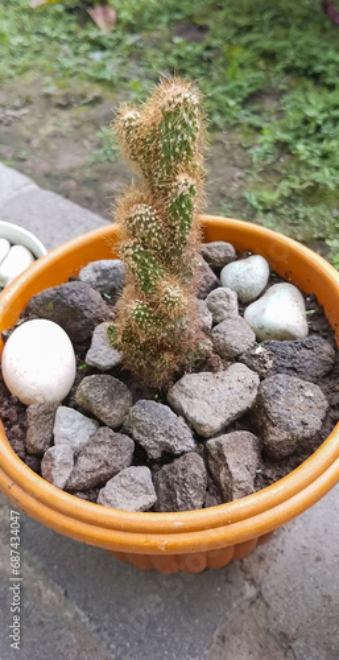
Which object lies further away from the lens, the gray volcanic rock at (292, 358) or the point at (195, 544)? the gray volcanic rock at (292, 358)
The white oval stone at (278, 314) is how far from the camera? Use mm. 513 millimetres
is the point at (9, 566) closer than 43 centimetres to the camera no
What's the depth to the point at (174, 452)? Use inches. 18.4 inches
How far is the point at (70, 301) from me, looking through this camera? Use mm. 511 millimetres
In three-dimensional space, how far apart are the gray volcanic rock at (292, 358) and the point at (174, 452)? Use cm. 8.5 centimetres
